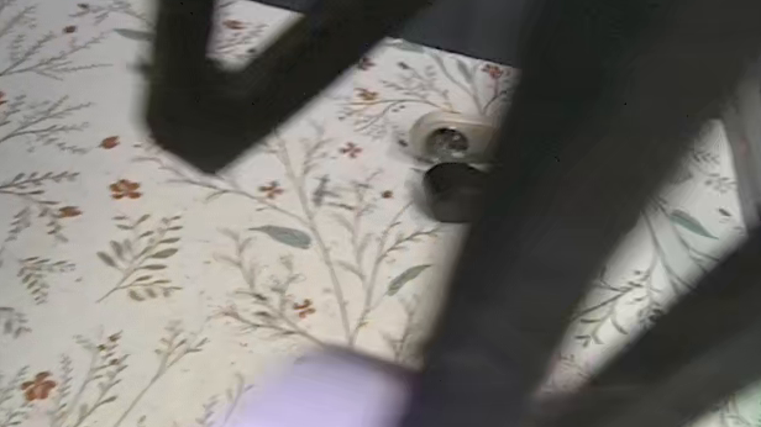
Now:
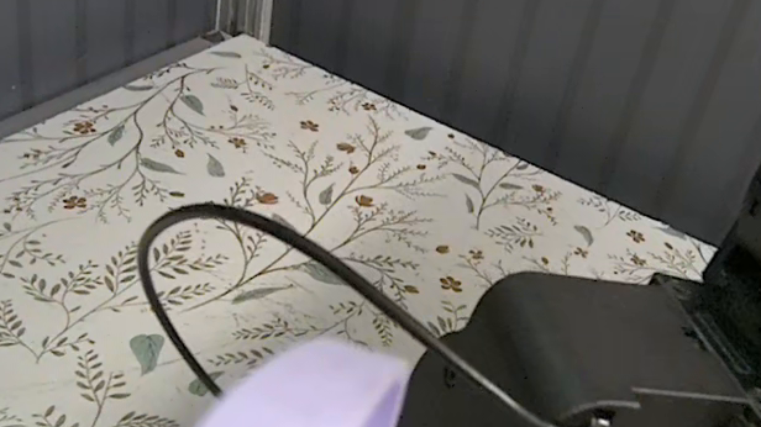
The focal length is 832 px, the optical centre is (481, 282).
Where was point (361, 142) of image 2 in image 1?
out of view
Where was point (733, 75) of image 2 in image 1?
out of view
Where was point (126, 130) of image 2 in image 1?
out of view
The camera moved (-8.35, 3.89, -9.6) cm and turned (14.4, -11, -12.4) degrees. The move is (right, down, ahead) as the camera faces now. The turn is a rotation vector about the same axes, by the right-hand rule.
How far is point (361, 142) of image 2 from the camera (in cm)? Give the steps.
In image 1: out of view, so can't triangulate
Depth by eye ≈ 71.4 cm
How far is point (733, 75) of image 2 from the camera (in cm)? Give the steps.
In image 1: out of view, so can't triangulate
Depth by eye ≈ 71.8 cm
